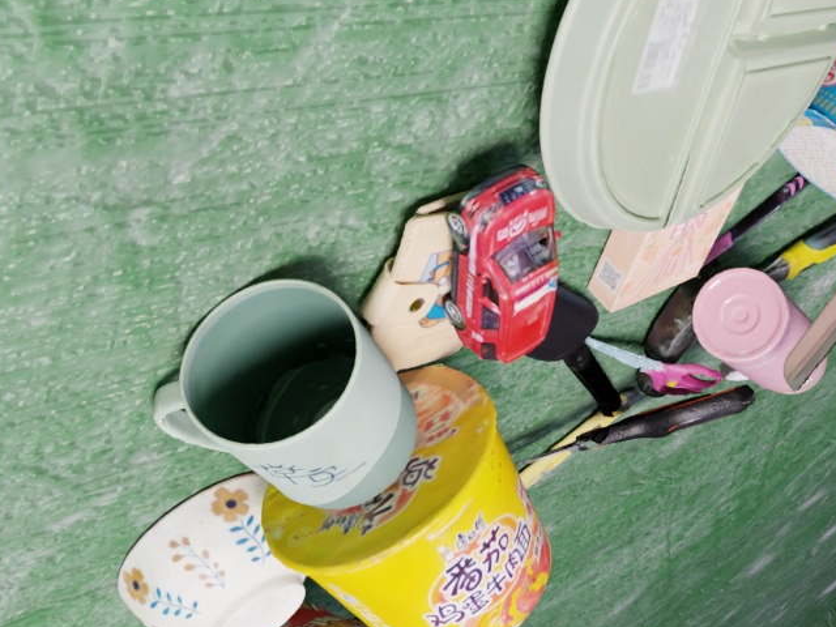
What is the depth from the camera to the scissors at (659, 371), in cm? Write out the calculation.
Edge pixels: (586, 343), (722, 378)
Physical size across the view ≈ 10.3 cm
Apparent size = √((722 − 586)² + (378 − 343)²) = 140 px
Focal length ≈ 1200 px
Depth = focal length × physical size ÷ apparent size = 1200 × 10.3 ÷ 140 = 88.3 cm
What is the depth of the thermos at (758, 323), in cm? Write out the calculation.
Edge pixels: (751, 268), (751, 381)
Physical size across the view ≈ 8.4 cm
Apparent size = 381 − 268 = 113 px
Depth = focal length × physical size ÷ apparent size = 1200 × 8.4 ÷ 113 = 89.2 cm
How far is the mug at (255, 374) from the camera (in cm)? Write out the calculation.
Edge pixels: (193, 332), (414, 448)
Physical size across the view ≈ 11.9 cm
Apparent size = √((414 − 193)² + (448 − 332)²) = 250 px
Depth = focal length × physical size ÷ apparent size = 1200 × 11.9 ÷ 250 = 57.1 cm
